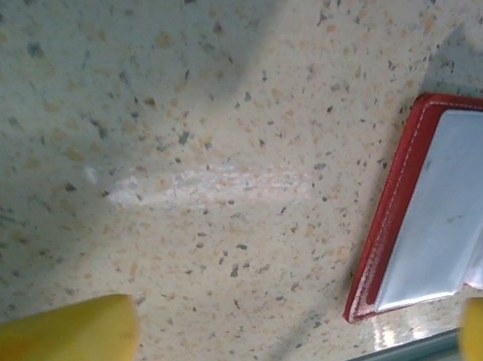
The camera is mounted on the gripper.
Left or right: which way must the jaws travel to line up with the card holder at pixel <477, 208>?
right
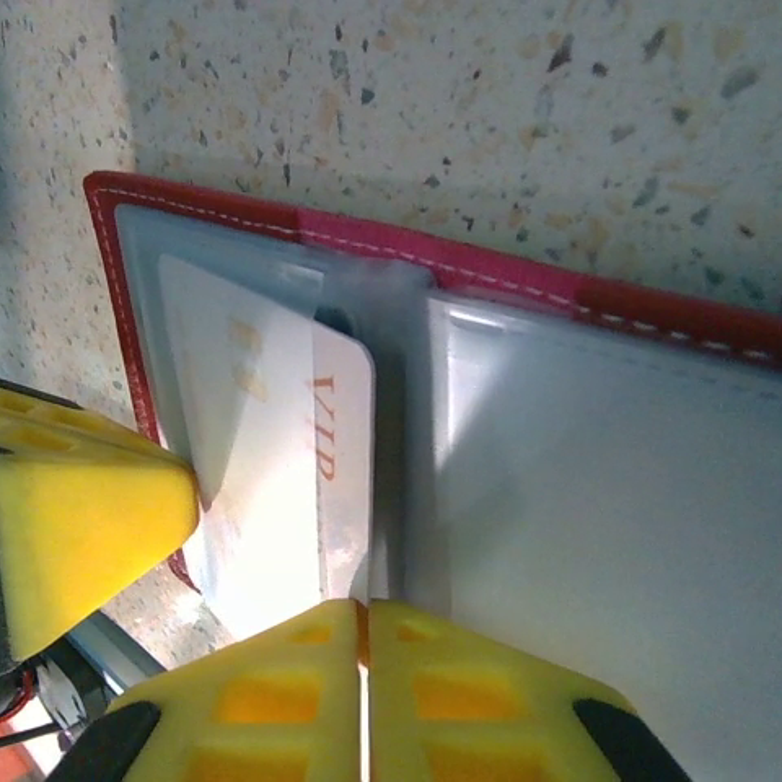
Left or right: which way must the jaws travel to line up with the white card at pixel <263, 442>?
left
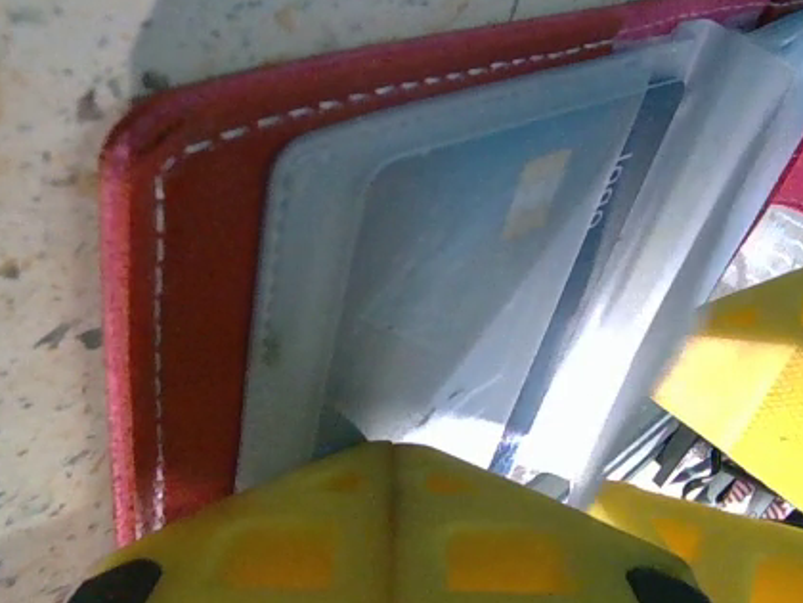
Left or right: which way must the jaws travel to line up with the grey card at pixel <524, 211>?
right
